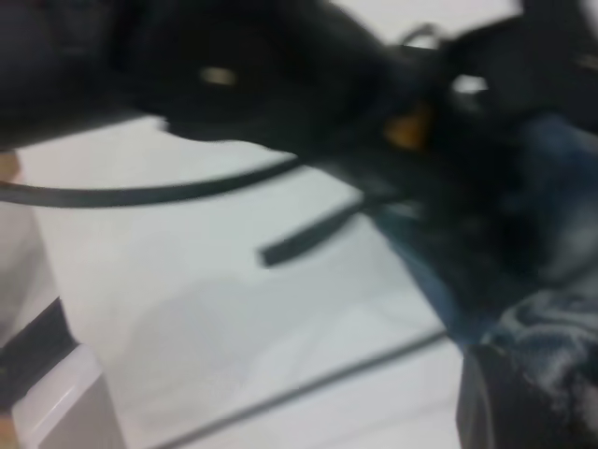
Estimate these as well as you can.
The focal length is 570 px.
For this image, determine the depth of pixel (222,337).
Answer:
44.7 cm
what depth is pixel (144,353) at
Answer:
49.8 cm
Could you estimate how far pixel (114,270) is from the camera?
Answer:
56.0 cm
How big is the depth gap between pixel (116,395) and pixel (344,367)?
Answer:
13.0 cm
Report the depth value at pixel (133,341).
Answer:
51.1 cm
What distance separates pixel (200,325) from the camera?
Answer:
46.5 cm
